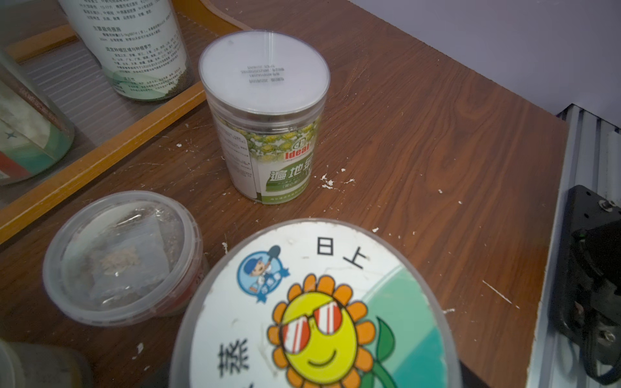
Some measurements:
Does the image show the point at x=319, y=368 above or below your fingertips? In the image, the point at x=319, y=368 is below the fingertips.
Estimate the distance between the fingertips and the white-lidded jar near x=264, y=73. 146 mm away.
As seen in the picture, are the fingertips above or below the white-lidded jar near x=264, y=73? The fingertips appear below the white-lidded jar near x=264, y=73 in the picture.
